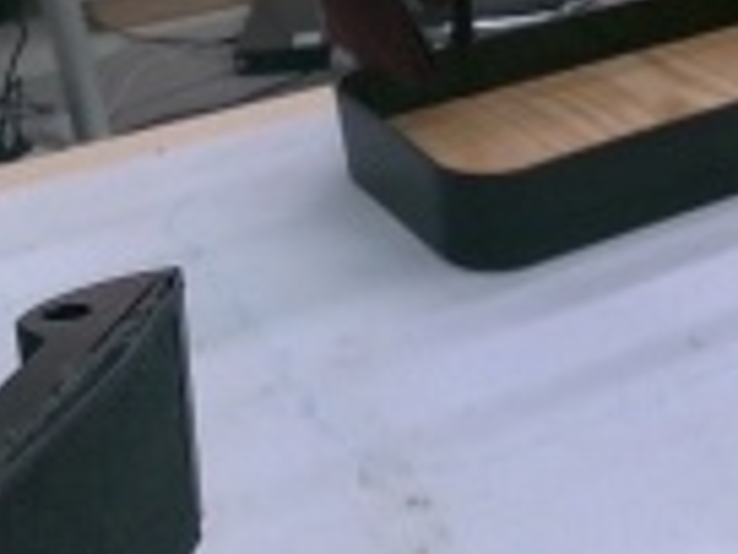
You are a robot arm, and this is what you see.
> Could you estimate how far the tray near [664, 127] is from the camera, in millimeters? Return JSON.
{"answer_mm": 323}
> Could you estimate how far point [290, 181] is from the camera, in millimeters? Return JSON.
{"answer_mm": 387}
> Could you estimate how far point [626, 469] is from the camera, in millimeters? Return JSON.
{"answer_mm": 249}
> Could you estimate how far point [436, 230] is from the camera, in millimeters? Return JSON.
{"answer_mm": 331}
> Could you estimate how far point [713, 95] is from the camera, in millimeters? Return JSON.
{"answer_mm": 390}
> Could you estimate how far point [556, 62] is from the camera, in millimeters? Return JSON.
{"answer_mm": 418}
